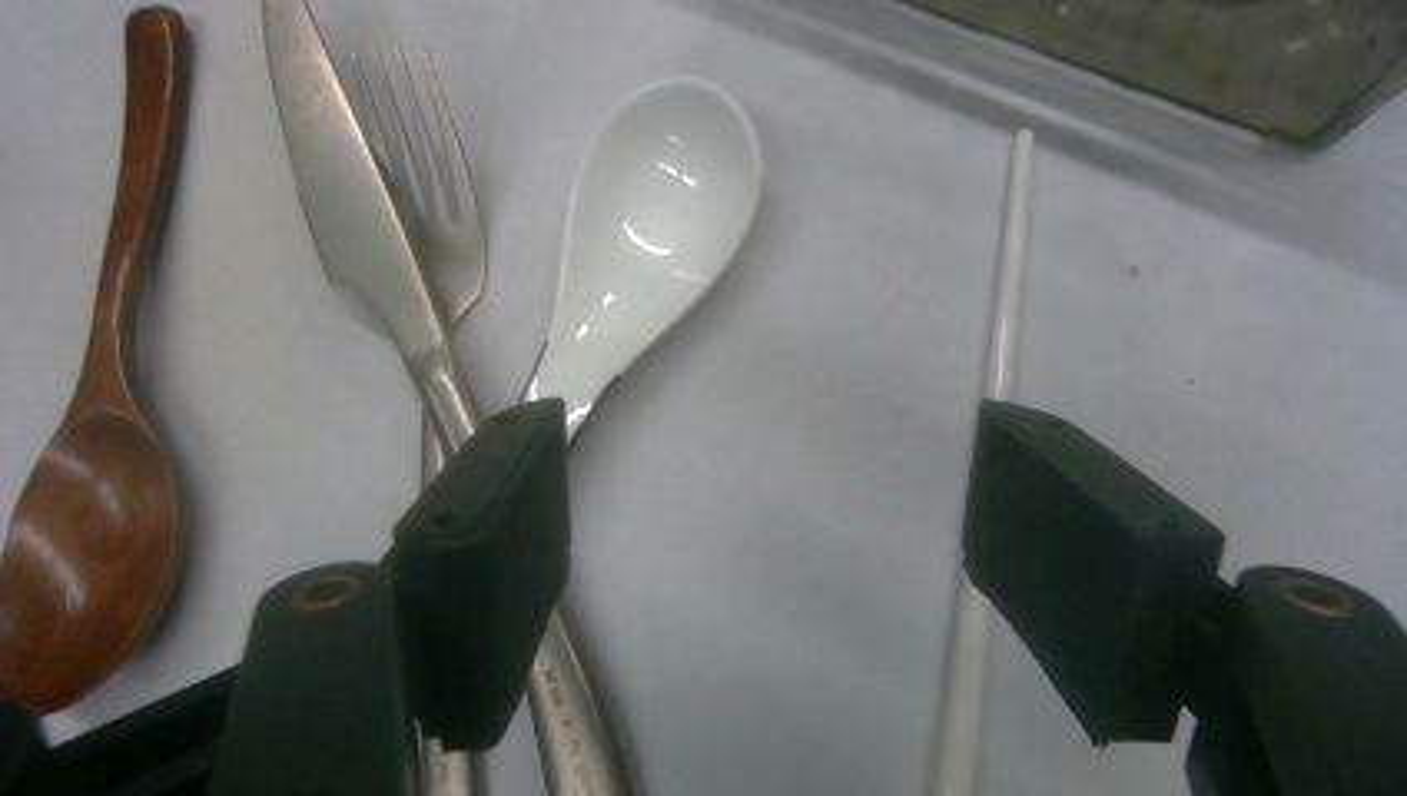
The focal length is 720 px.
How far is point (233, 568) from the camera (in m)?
0.168
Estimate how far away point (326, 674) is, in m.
0.056
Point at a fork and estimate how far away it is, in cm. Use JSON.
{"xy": [413, 134], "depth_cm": 19.0}
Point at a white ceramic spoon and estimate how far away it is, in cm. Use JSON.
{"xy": [665, 190], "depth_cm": 16.4}
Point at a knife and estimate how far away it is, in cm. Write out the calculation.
Location: (350, 207)
Endpoints: (317, 243), (394, 212)
Size in pixels = sqrt((394 - 317)^2 + (243 - 212)^2) = 83 px
Actual size ≈ 2.0 cm
Depth = focal length * actual size / size in pixels = 720 * 2.0 / 83 = 17.3 cm
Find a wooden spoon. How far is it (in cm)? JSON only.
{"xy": [91, 562], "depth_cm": 15.5}
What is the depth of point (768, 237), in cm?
17.3
